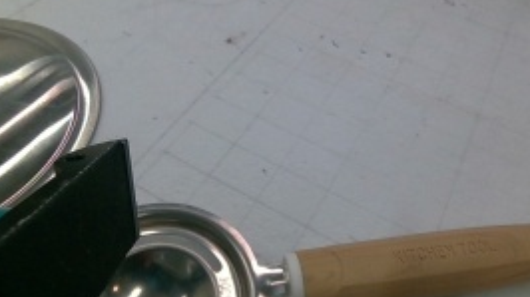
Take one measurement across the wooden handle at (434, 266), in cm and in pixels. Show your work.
True size ~ 2.1 cm
Edge pixels: (430, 235), (438, 296)
Size in pixels = sqrt((438 - 430)**2 + (296 - 235)**2) = 62 px
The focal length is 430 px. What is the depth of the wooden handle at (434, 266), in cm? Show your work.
Distance = focal length * true size / size in pixels = 430 * 2.1 / 62 = 14.6 cm
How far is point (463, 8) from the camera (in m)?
0.280
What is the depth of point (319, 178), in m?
0.188
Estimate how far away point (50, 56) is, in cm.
21.9
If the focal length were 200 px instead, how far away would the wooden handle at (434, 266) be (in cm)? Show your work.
Distance = focal length * true size / size in pixels = 200 * 2.1 / 62 = 6.8 cm
